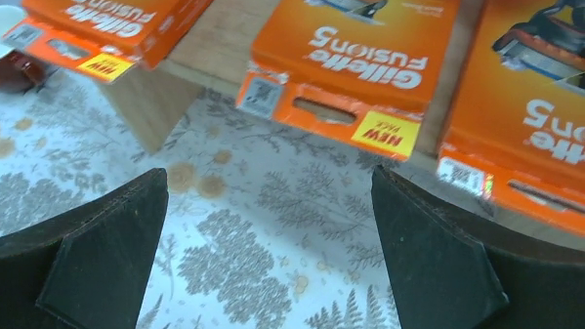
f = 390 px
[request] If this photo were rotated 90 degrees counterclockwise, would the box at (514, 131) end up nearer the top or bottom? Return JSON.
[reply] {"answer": "top"}
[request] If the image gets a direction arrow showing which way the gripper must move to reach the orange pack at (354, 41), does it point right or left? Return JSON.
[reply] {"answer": "right"}
